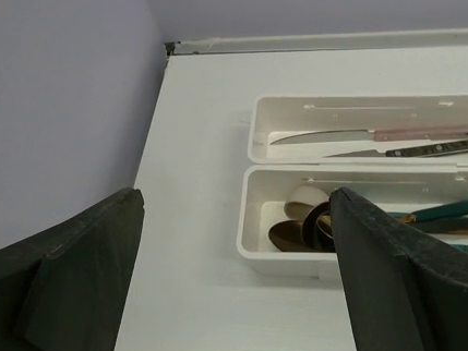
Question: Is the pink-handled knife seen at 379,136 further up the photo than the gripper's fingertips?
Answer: yes

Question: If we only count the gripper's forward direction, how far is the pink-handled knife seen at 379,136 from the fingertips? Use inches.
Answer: around 9.3 inches

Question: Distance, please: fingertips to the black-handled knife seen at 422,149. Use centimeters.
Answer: around 37.9 centimeters

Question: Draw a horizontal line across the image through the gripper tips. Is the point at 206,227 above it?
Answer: no

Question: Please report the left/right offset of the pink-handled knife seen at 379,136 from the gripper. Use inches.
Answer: right: 6.1 inches

